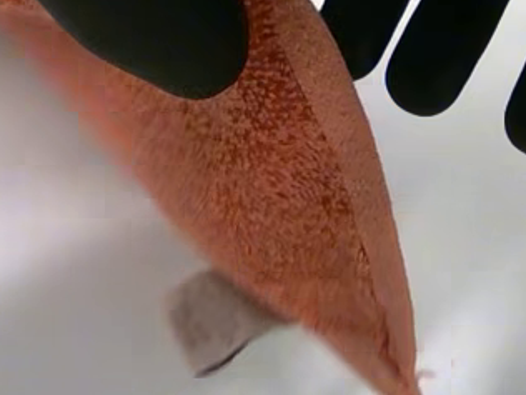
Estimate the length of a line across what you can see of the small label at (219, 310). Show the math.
True size ≈ 3.7 cm
Opposite edges: (196, 273), (244, 349)
Apparent size = √((244 − 196)² + (349 − 273)²) = 90 px
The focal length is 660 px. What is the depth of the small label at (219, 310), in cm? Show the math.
Distance from the camera = focal length × true size ÷ apparent size = 660 × 3.7 ÷ 90 = 27.1 cm
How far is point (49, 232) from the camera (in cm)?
25.1
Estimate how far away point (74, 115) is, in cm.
26.7
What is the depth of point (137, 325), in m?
0.256
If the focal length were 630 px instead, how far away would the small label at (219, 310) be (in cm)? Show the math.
Distance from the camera = focal length × true size ÷ apparent size = 630 × 3.7 ÷ 90 = 25.9 cm
